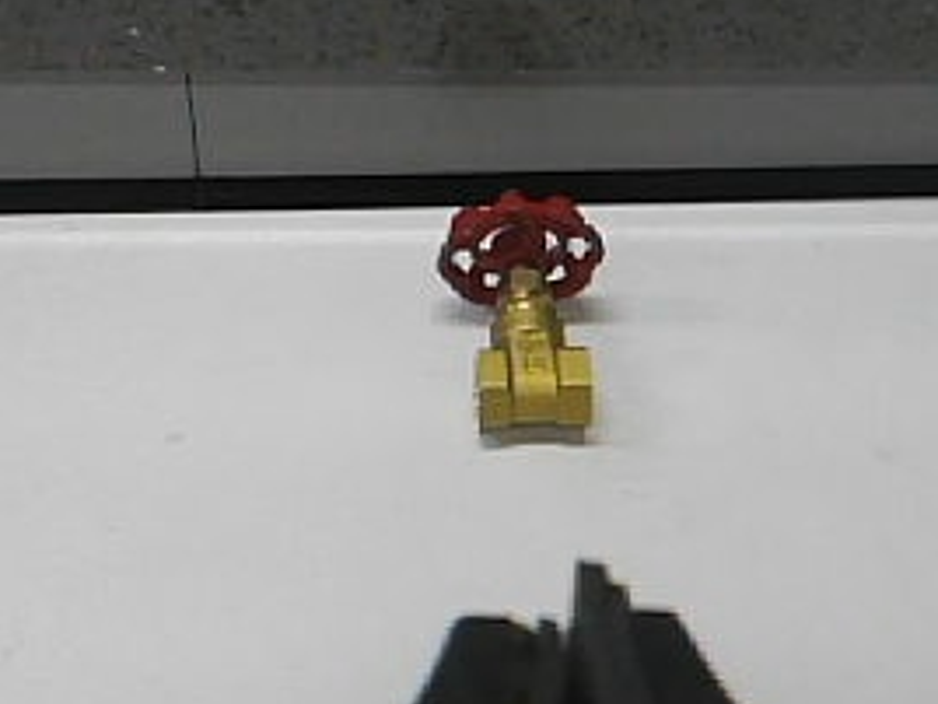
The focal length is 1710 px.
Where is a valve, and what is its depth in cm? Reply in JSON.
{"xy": [523, 253], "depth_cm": 53.5}
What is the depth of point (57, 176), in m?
0.594
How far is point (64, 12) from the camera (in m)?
0.537
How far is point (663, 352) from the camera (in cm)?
54.5
